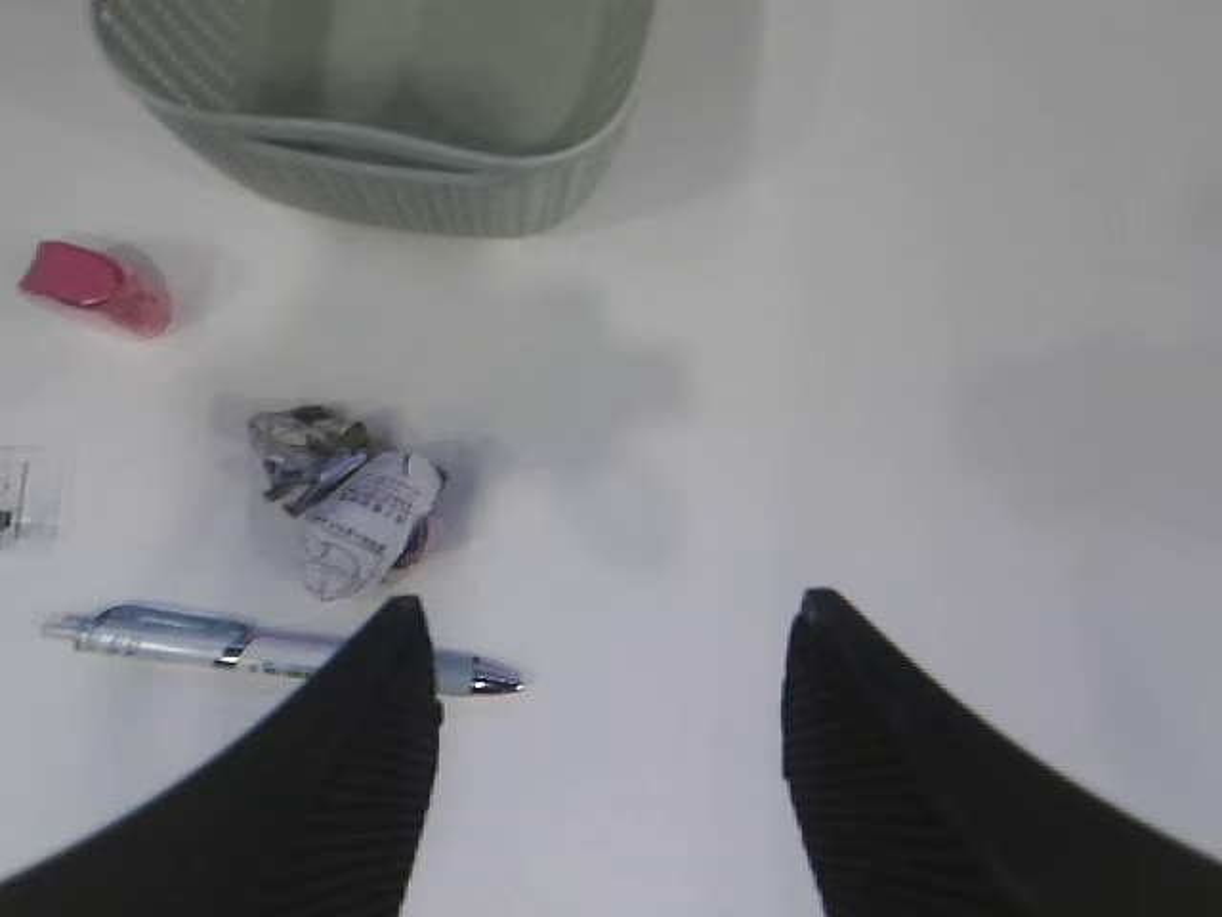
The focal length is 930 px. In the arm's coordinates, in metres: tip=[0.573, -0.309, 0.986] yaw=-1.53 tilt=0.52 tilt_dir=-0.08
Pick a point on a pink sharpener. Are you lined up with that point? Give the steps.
Pink sharpener: pixel (83, 277)
Where the gripper would land: (557, 552)
Gap right in the image: about -0.145 m
Gap up in the image: about 0.087 m
Image right, in the arm's axes = (cos(yaw), sin(yaw)) = (cos(-1.53), sin(-1.53)) = (0.041, -0.999)
Image up, in the arm's axes = (-sin(yaw), cos(yaw)) = (0.999, 0.041)
Move = gap right * image right + gap up * image up = -0.145 * (0.041, -0.999) + 0.087 * (0.999, 0.041) = (0.081, 0.148) m
New position = tip + move = (0.573, -0.309) + (0.081, 0.148) = (0.654, -0.161) m
Distance to move = sqrt(0.081^2 + 0.148^2) = 0.169 m
Lined up (within 0.02 m)? 0.169 >= 0.02, so no
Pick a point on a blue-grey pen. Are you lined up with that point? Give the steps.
Blue-grey pen: pixel (138, 629)
Where the gripper would land: (557, 552)
Gap right in the image: about -0.131 m
Gap up in the image: about -0.021 m
Image right, in the arm's axes = (cos(yaw), sin(yaw)) = (cos(-1.53), sin(-1.53)) = (0.041, -0.999)
Image up, in the arm's axes = (-sin(yaw), cos(yaw)) = (0.999, 0.041)
Move = gap right * image right + gap up * image up = -0.131 * (0.041, -0.999) + (-0.021) * (0.999, 0.041) = (-0.026, 0.130) m
New position = tip + move = (0.573, -0.309) + (-0.026, 0.130) = (0.547, -0.179) m
Distance to move = sqrt((-0.026)^2 + 0.130^2) = 0.133 m
Lined up (within 0.02 m)? 0.133 >= 0.02, so no
